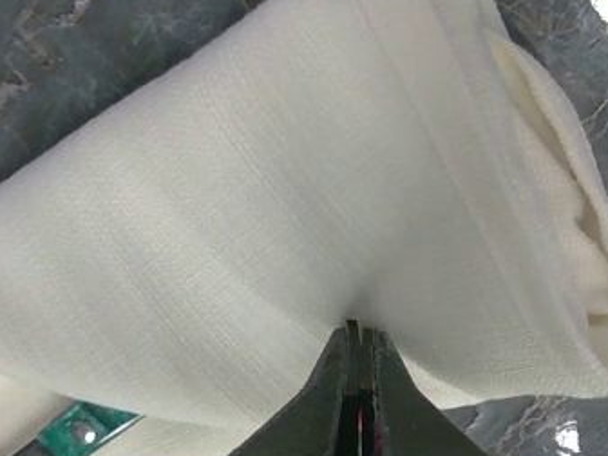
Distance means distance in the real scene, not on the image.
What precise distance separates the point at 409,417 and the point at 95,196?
0.082 meters

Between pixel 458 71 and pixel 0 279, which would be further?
pixel 0 279

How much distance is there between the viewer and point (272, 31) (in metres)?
0.128

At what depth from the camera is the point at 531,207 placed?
4.94 inches

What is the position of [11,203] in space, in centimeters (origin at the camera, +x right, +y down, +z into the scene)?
(-6.0, -0.5, 15.2)

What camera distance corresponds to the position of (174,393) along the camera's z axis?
0.506ft

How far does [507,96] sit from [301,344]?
2.54 inches

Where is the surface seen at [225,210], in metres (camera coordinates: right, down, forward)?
(-0.015, -0.003, 0.139)

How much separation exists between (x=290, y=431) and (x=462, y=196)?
5.8cm

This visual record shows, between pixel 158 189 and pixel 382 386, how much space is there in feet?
0.201

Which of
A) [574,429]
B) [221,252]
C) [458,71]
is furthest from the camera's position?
[574,429]

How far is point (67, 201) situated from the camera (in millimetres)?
147

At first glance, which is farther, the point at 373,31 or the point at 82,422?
the point at 82,422

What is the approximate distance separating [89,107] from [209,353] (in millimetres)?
59

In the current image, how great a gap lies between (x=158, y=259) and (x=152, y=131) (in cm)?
2.6

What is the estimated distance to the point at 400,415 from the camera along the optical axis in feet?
0.311

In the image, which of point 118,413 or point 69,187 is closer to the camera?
point 69,187

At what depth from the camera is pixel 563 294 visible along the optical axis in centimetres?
12.9

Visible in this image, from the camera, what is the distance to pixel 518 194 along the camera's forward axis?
0.125 meters

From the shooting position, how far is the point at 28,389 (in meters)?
0.178

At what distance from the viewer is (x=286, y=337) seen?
5.78 inches

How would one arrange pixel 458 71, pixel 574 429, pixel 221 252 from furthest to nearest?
pixel 574 429 → pixel 221 252 → pixel 458 71

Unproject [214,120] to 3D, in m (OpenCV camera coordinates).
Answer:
(-0.016, -0.020, 0.134)
